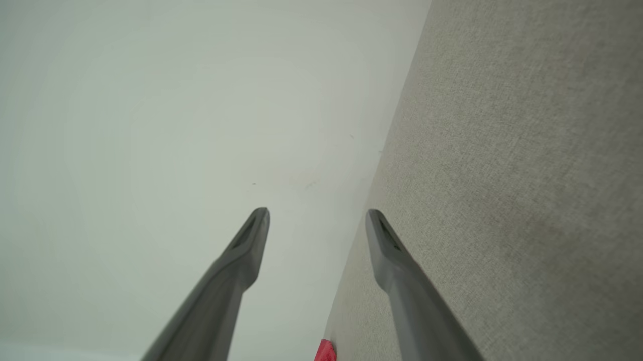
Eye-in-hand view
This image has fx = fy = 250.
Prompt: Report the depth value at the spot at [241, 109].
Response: Approximately 58.4 cm.

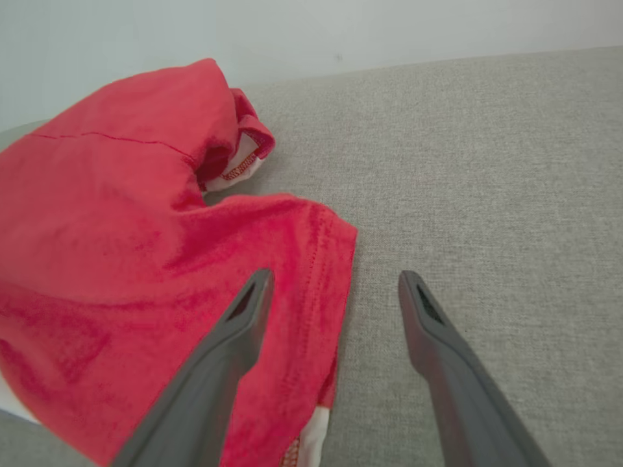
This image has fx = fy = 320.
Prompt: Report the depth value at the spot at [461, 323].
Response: Approximately 12.4 cm.

